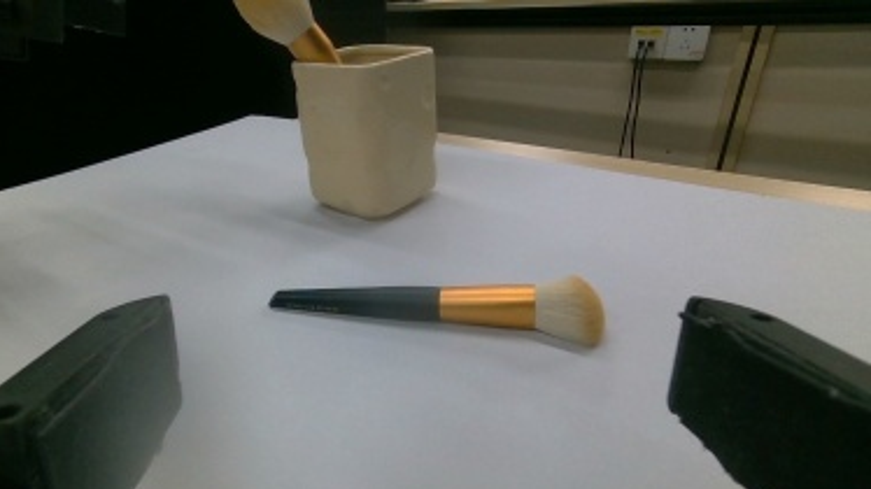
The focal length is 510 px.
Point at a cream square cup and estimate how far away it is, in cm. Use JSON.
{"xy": [364, 98], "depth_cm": 32.2}
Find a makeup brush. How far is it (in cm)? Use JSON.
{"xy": [557, 308], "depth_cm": 23.5}
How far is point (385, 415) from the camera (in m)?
0.210
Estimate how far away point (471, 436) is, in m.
0.197
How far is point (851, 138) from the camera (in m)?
1.136
